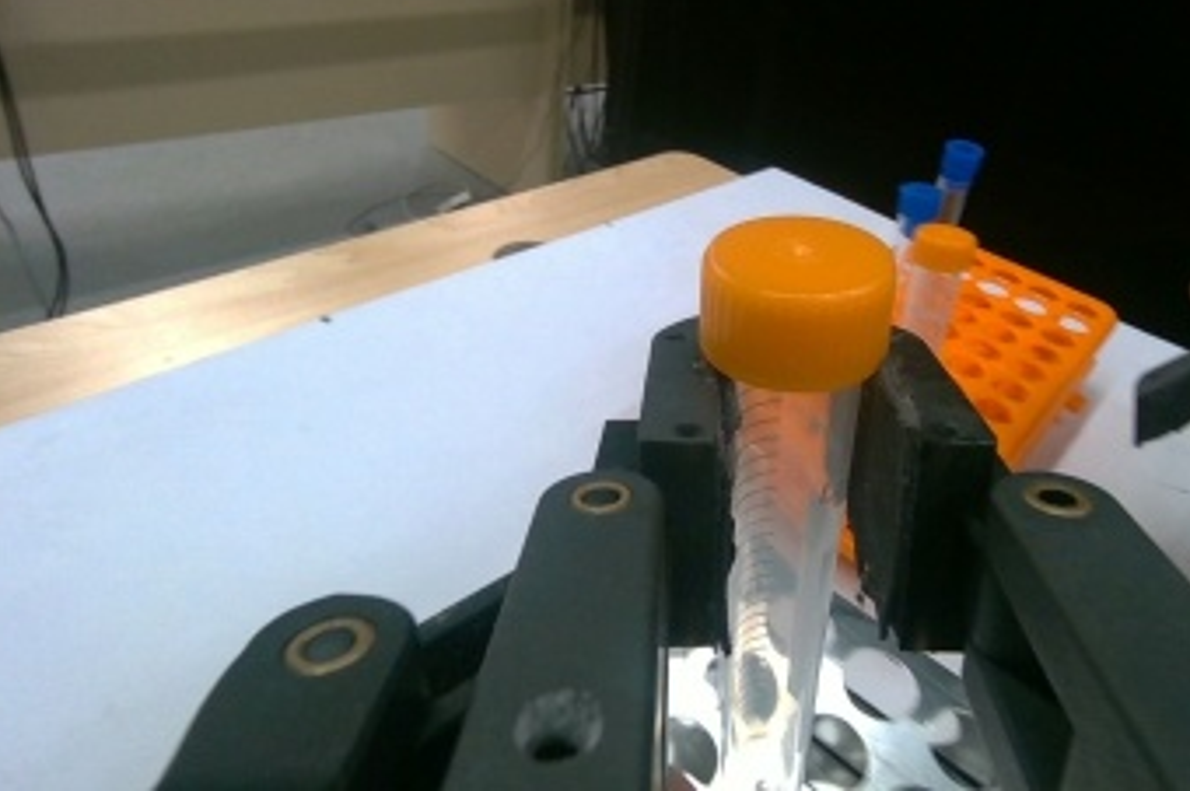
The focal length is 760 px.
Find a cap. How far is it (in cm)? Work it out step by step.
Location: (799, 302)
Edges: (701, 302), (894, 302)
Size in pixels = 894 - 701 = 193 px
Physical size ≈ 2.2 cm
Distance = focal length · physical size / size in pixels = 760 · 2.2 / 193 = 8.7 cm
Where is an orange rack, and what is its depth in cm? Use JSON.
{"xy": [1030, 327], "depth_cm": 38.8}
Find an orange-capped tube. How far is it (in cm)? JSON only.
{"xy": [939, 250], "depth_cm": 25.7}
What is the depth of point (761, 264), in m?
0.087
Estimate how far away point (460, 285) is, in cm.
42.8
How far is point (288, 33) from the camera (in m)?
1.377
